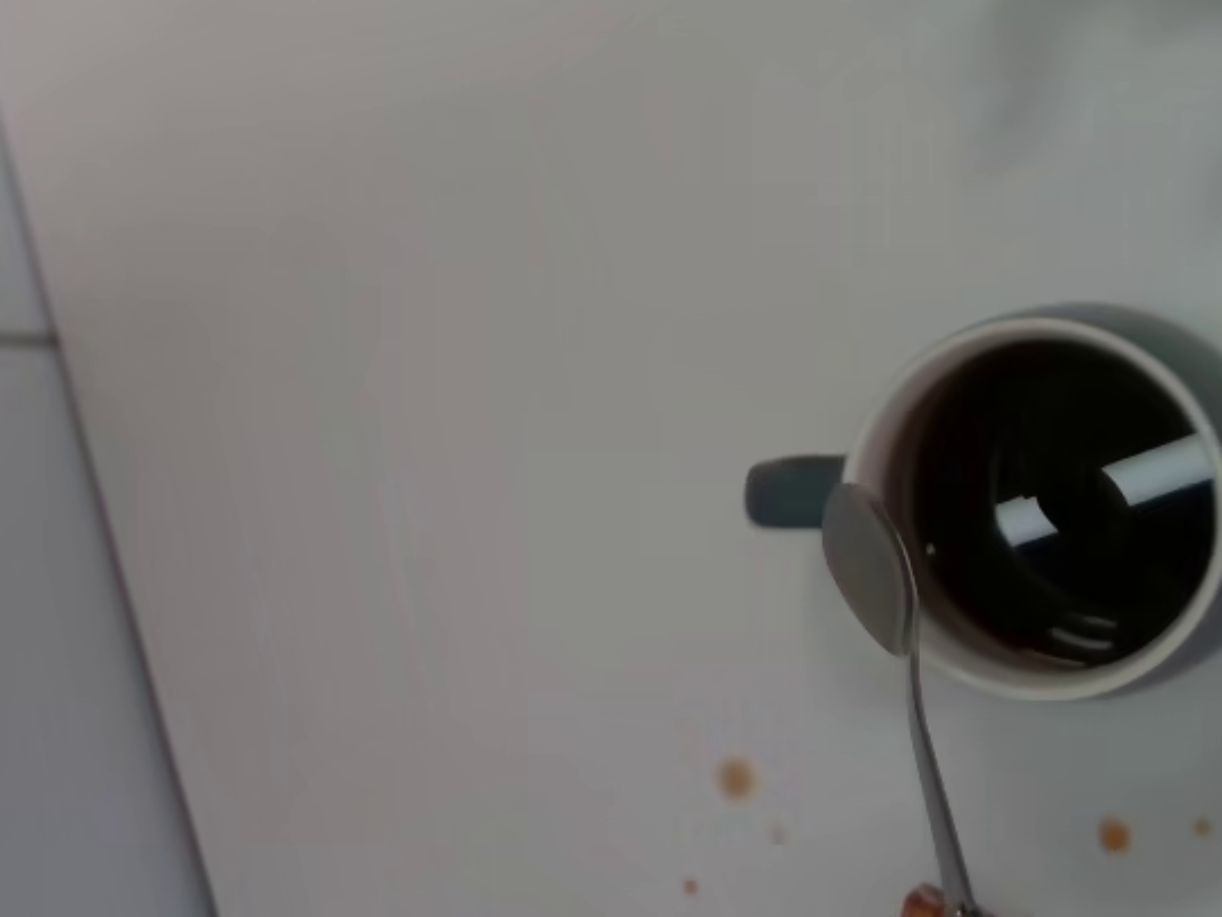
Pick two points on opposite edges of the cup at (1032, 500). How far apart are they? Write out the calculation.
True size ≈ 8.0 cm
Edges: (929, 348), (1151, 676)
Size in pixels = √((1151 − 929)² + (676 − 348)²) = 396 px
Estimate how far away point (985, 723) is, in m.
0.373
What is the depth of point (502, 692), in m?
0.445
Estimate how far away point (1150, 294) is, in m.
0.355
